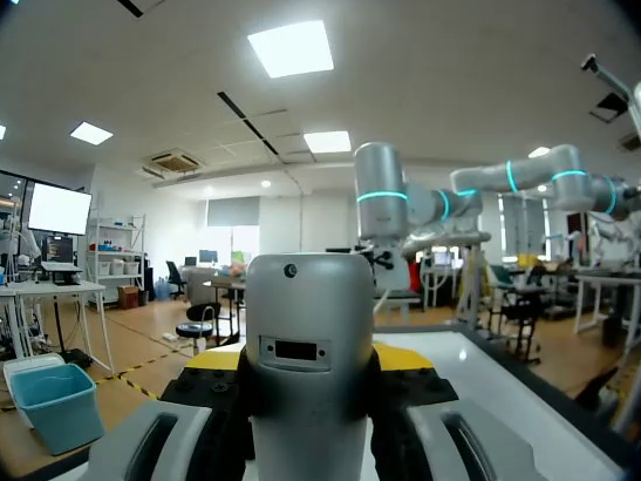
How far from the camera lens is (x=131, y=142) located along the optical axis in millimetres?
2662

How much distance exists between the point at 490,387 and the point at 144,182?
19.286 feet

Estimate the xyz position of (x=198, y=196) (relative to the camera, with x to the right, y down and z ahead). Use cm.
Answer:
(-288.6, -104.5, 533.3)

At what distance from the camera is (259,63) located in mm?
1728

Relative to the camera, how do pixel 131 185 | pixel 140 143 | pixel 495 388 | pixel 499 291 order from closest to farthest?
pixel 495 388
pixel 499 291
pixel 140 143
pixel 131 185

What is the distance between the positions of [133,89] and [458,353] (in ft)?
10.229

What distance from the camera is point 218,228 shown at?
541.0 cm

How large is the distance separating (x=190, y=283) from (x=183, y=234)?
187.0 cm

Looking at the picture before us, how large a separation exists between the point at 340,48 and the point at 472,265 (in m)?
2.278

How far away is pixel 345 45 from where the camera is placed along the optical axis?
1.546 meters

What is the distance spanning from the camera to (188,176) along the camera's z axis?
14.312ft

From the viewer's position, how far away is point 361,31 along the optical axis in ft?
4.498

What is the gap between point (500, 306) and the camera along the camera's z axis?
2.164 m

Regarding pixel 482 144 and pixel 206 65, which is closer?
pixel 206 65

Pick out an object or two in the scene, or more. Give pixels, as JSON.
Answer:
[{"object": "inspection probe", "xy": [308, 372]}]

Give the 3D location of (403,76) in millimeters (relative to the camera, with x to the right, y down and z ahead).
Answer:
(797, -1542, 1882)

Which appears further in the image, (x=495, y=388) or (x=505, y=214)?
(x=505, y=214)

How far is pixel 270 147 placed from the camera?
11.417ft
